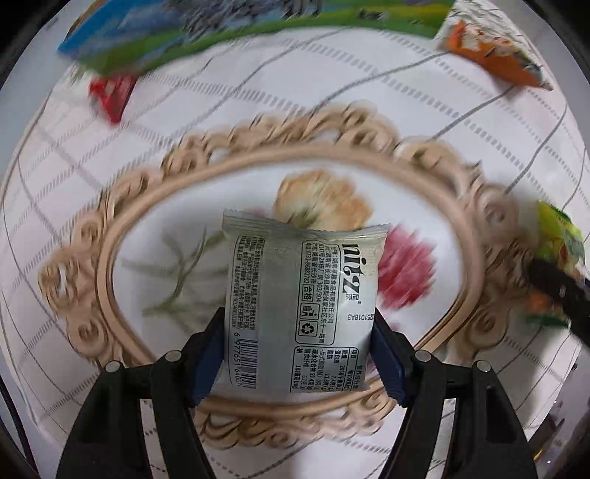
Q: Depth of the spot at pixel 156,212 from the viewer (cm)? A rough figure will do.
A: Depth: 12 centimetres.
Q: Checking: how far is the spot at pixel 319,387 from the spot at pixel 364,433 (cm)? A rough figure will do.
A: The distance is about 6 centimetres.
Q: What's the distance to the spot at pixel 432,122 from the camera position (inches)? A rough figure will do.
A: Its depth is about 4 inches.
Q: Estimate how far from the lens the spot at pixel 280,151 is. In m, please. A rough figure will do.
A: Estimated at 0.12 metres.
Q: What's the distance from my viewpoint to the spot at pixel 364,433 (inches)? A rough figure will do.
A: Roughly 4 inches from the viewpoint.
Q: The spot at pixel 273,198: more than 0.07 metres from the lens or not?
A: Yes.
